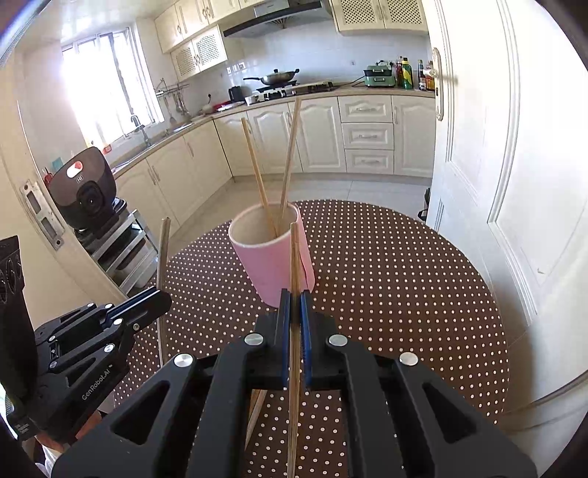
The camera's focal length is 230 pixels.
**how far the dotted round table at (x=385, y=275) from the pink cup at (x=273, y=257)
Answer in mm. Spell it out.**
one hundred fifty-eight millimetres

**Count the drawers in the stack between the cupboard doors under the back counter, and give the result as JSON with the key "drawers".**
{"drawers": 3}

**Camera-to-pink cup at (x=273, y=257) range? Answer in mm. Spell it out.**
two hundred nineteen millimetres

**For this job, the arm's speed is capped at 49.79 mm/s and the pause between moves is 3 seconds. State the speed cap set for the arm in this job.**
The arm's speed is capped at 49.79 mm/s.

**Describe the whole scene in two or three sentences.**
A black gripper is in the foreground, over a brown table covered in light dots, where a pink cup holds thin wooden sticks. Behind it is a kitchen with white cabinets, a stove with a pan on it, and a range hood above. Daylight comes in through a window on the left, and a white door stands on the right.

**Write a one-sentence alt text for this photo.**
A robot gripper reaches toward a pink cup holding wooden sticks on a dotted tabletop in a white kitchen.

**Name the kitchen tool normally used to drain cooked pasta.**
A colander

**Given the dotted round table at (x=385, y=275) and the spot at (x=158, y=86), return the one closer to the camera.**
the dotted round table at (x=385, y=275)

